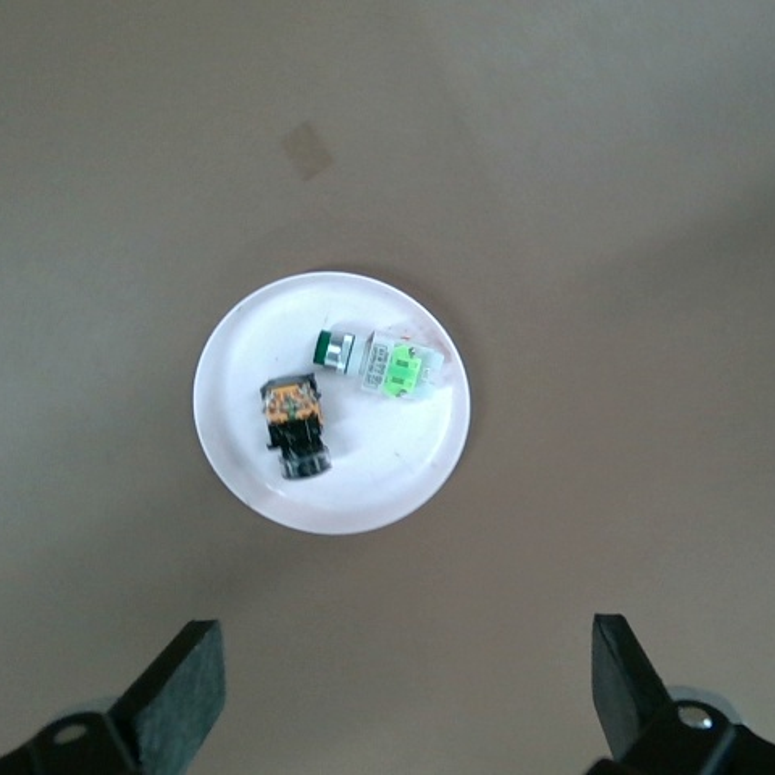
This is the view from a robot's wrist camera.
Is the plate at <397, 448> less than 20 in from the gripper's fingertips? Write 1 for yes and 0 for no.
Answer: 1
